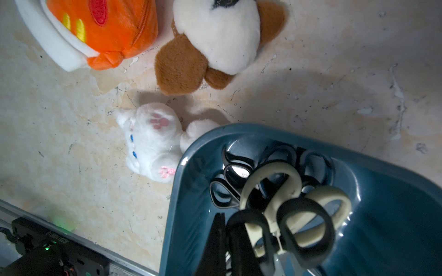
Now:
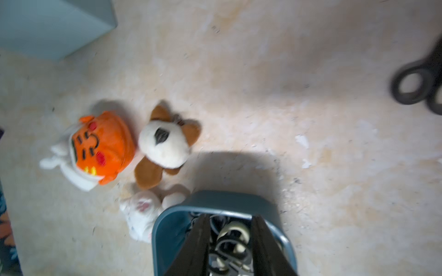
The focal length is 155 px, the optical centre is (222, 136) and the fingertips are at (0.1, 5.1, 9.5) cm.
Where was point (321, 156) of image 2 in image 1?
out of view
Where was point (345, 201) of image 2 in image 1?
out of view
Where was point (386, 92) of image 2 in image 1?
out of view
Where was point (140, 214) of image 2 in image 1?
[154, 133]
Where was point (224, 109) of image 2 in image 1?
out of view
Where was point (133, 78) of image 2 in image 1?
out of view
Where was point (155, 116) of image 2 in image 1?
out of view
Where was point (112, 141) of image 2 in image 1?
out of view
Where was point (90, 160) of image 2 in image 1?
[77, 2]
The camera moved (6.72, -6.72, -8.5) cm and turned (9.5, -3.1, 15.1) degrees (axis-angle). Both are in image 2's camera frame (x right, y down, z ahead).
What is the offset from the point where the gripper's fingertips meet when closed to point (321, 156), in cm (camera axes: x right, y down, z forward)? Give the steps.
Match in image 1: out of view, so can't triangulate
Estimated depth ≈ 19.1 cm
Right of the camera ≈ 12.1 cm
Down from the camera ≈ 2.3 cm
From the fingertips = (right, down, depth) - fingertips = (12.1, 2.3, 19.1) - (0.1, 5.1, 9.5) = (12.0, -2.8, 9.6) cm
Is that point where the fingertips would close? no
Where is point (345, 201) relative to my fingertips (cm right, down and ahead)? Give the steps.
Match in image 1: out of view, so can't triangulate
Estimated depth ≈ 19.1 cm
Right of the camera ≈ 15.1 cm
Down from the camera ≈ 7.5 cm
From the fingertips = (right, down, depth) - fingertips = (15.1, 7.5, 19.1) - (0.1, 5.1, 9.5) = (15.0, 2.4, 9.6) cm
Is that point where the fingertips would close? no
